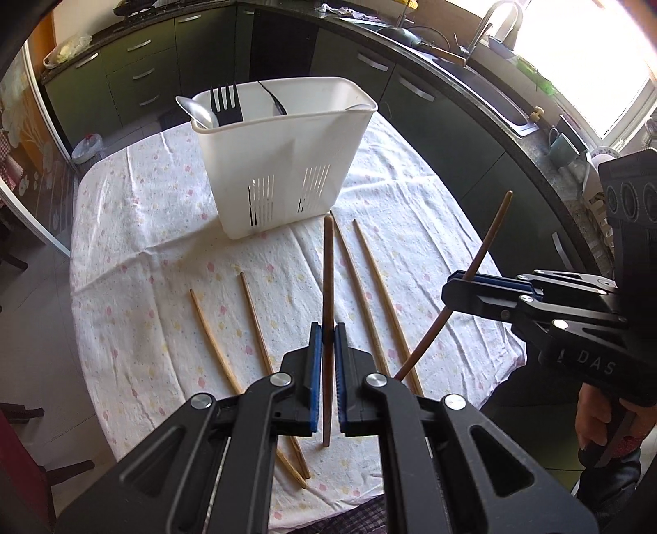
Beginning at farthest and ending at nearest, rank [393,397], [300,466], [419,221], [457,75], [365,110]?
[457,75], [419,221], [300,466], [365,110], [393,397]

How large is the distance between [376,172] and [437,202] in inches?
4.32

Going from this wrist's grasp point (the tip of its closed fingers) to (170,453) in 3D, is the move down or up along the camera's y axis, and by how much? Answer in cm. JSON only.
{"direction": "down", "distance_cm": 1.6}

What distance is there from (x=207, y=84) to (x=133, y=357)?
191.9 cm

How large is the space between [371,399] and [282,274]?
0.700ft

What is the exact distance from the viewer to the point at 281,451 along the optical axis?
199 mm

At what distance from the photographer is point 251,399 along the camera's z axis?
68 millimetres

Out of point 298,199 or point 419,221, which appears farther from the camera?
point 419,221

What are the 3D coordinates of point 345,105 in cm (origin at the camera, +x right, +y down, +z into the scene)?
(1.9, -15.6, 20.5)

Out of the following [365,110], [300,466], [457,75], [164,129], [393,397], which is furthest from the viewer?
[164,129]

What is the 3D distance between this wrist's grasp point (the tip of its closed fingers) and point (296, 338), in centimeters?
12.8

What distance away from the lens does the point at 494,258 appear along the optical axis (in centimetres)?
65.1

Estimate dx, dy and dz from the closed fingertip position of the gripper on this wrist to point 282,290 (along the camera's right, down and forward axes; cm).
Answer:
(-4.7, -1.2, 13.6)

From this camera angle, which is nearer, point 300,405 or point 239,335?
point 300,405

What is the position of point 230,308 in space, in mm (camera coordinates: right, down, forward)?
(-100, 41, 247)

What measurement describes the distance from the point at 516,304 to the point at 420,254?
0.22 m

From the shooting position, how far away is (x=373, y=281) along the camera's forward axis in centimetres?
29.3

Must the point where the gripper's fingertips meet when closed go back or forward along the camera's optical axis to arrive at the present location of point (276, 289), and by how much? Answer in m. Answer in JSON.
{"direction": "forward", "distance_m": 0.135}

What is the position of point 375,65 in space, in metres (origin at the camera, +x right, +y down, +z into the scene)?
(0.153, -0.641, 0.592)

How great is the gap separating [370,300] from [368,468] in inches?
7.60

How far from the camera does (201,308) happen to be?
0.24 meters

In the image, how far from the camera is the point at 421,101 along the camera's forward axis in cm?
57.1

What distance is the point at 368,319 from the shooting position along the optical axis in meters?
0.27

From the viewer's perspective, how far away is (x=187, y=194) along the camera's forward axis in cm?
28.8

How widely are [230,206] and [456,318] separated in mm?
296

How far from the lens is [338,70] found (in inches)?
28.73

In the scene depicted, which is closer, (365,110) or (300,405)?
(300,405)
